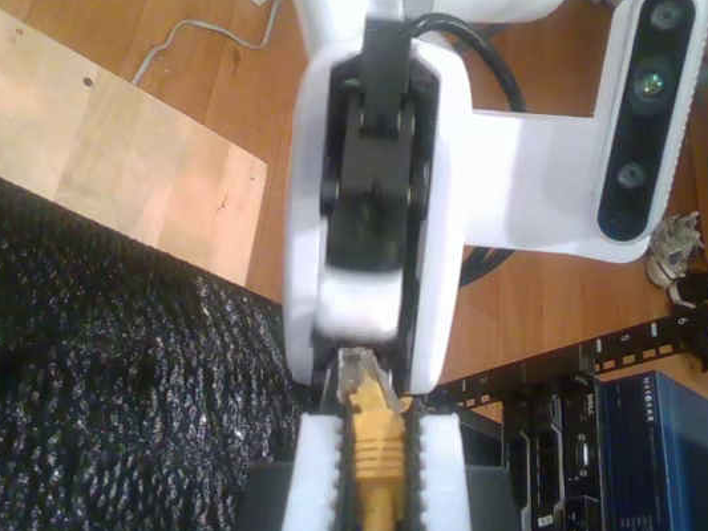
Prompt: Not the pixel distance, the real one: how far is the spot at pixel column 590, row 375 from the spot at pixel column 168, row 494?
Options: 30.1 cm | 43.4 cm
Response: 30.1 cm

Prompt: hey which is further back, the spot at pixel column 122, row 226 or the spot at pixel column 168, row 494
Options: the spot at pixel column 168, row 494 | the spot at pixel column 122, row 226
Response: the spot at pixel column 122, row 226

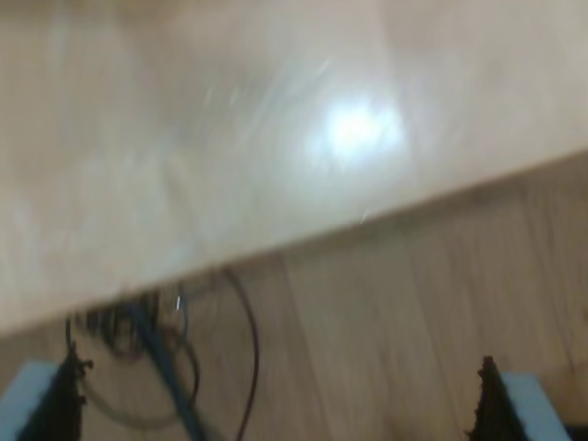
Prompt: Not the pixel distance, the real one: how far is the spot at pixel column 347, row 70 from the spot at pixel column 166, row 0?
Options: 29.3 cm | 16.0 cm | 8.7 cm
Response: 8.7 cm

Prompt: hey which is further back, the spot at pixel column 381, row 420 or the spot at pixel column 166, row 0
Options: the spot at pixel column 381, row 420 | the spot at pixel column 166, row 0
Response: the spot at pixel column 381, row 420

